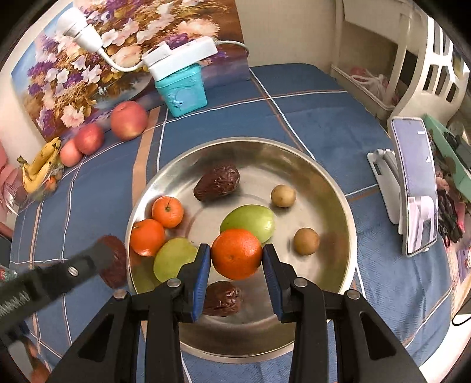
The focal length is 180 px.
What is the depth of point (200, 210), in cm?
20.5
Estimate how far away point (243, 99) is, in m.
0.289
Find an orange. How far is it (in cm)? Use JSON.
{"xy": [236, 252], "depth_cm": 11.2}
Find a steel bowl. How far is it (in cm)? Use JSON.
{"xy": [250, 335], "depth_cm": 13.1}
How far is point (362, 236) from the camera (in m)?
0.160
